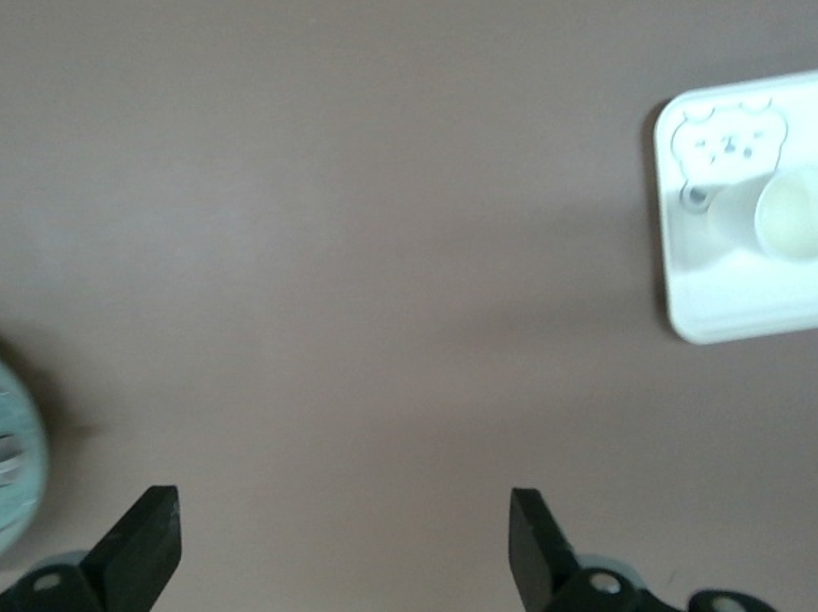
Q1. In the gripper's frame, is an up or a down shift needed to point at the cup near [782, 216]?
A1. up

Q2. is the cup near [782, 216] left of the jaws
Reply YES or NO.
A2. NO

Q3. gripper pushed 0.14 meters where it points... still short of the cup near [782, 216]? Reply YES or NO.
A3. YES

